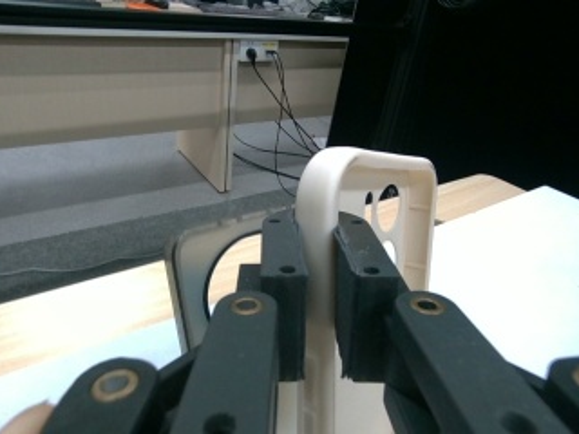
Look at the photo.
Input: Estimate the distance from the camera to the surface at (x=94, y=123).
Output: 1.42 m
Input: Depth to the surface at (x=181, y=100), please.
Output: 1.53 m
Input: Compute the depth of the surface at (x=17, y=360) in camera coordinates.
Output: 0.29 m
Input: Give me the direct distance from the surface at (x=375, y=348) to the surface at (x=17, y=360).
Output: 0.31 m
Input: Distance of the surface at (x=373, y=375) from the lens?
Output: 0.08 m
Input: Is the surface at (x=375, y=348) or the surface at (x=243, y=109) the nearer one?
Output: the surface at (x=375, y=348)
Input: Camera distance of the surface at (x=18, y=170)?
Output: 1.85 m
